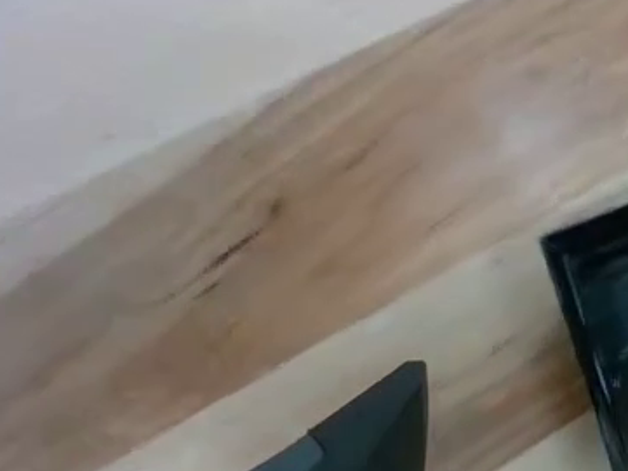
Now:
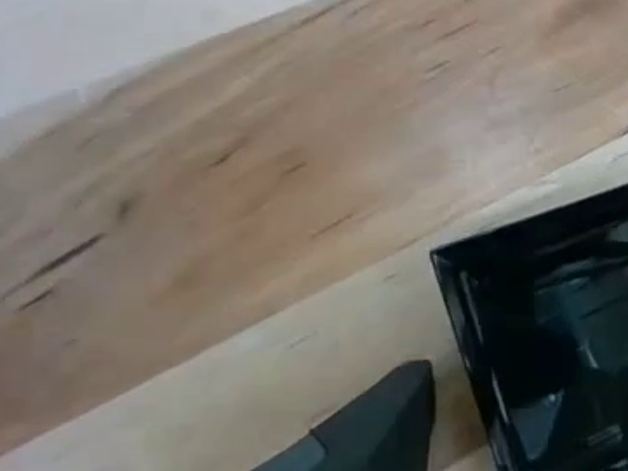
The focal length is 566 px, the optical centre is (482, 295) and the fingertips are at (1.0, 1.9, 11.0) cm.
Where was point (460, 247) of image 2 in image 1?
[565, 233]
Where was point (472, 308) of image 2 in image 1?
[573, 290]
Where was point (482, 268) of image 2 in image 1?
[585, 250]
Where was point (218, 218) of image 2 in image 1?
[351, 214]
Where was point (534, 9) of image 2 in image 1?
[621, 11]
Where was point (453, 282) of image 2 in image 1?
[556, 266]
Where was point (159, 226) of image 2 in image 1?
[303, 223]
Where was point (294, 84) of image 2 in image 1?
[410, 94]
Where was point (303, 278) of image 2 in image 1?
[424, 265]
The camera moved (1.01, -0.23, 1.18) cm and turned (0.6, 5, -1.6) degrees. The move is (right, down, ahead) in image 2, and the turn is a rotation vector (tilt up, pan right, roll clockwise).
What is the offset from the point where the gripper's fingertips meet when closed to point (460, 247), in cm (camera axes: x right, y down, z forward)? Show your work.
Same point in image 1: (565, 233)
Lens distortion: small
With the camera's turn undone = (565, 233) rotated by (-0.6, -5, 1.6) degrees = (517, 241)
Parallax in x = 517 - 460 = 57 px
Pixels from centre = 517 - 482 = 35 px
Depth = (focal length * move right - pixels from centre * move ahead) / parallax = (566 * 1.01 - 35 * 1.18) / 57 = (571.66 - 41.3) / 57 = 530.36 / 57 = 9.3 cm
Right of the camera = (x - centre x) * depth / focal length = (460 - 482) * 9.3 / 566 = -0.4 cm
Down from the camera = (y - centre y) * depth / focal length = (247 - 295) * 9.3 / 566 = -0.8 cm
From the fingertips = (right, down, depth) - fingertips = (-0.4, -0.8, 9.3) - (1.0, 1.9, 11.0) = (-1.4, -2.7, -1.7) cm
Between the fingers? no
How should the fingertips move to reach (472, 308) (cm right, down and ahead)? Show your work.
Same point in image 1: (573, 290)
Lens distortion: small
With the camera's turn undone = (573, 290) rotated by (-0.6, -5, 1.6) degrees = (523, 298)
Parallax in x = 523 - 472 = 51 px
Pixels from centre = 523 - 482 = 41 px
Depth = (focal length * move right - pixels from centre * move ahead) / parallax = (566 * 1.01 - 41 * 1.18) / 51 = (571.66 - 48.38) / 51 = 523.28 / 51 = 10.3 cm
Right of the camera = (x - centre x) * depth / focal length = (472 - 482) * 10.3 / 566 = -0.2 cm
Down from the camera = (y - centre y) * depth / focal length = (308 - 295) * 10.3 / 566 = 0.2 cm
From the fingertips = (right, down, depth) - fingertips = (-0.2, 0.2, 10.3) - (1.0, 1.9, 11.0) = (-1.2, -1.7, -0.7) cm
Between the fingers? maybe
